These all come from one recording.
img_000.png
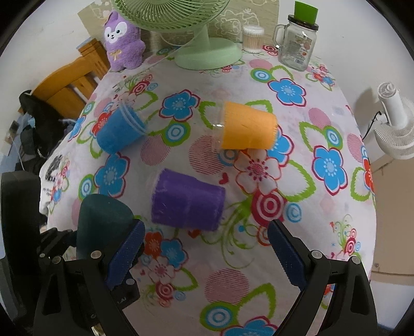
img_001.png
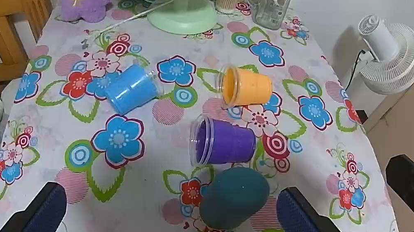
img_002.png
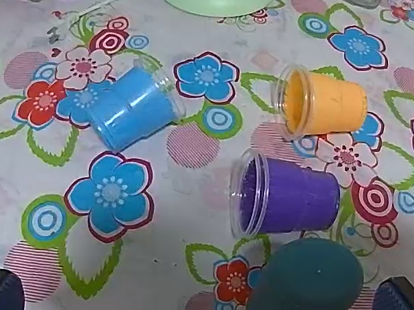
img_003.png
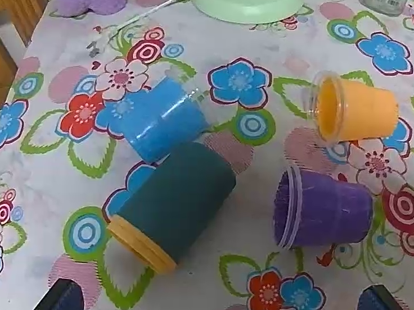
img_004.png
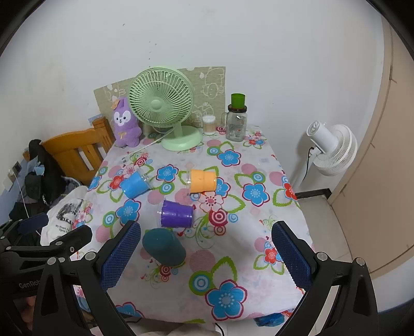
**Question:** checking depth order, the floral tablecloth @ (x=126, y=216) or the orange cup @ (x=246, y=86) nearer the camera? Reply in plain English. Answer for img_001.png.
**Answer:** Weighing the floral tablecloth @ (x=126, y=216) against the orange cup @ (x=246, y=86) for camera distance, the nearer is the floral tablecloth.

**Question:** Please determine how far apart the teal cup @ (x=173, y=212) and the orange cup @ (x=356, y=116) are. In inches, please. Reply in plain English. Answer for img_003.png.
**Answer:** The teal cup @ (x=173, y=212) and the orange cup @ (x=356, y=116) sit about 7.5 inches from each other.

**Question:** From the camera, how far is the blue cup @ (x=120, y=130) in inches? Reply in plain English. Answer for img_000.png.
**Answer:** Looking through the camera, the blue cup @ (x=120, y=130) is about 8.3 inches away.

